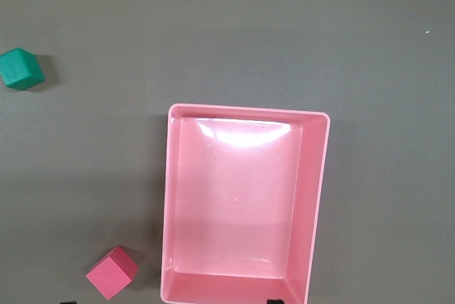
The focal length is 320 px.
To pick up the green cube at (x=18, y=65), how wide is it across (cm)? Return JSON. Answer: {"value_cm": 6.5}
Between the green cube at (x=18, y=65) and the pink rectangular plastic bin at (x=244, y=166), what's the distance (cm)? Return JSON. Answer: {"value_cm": 41.8}
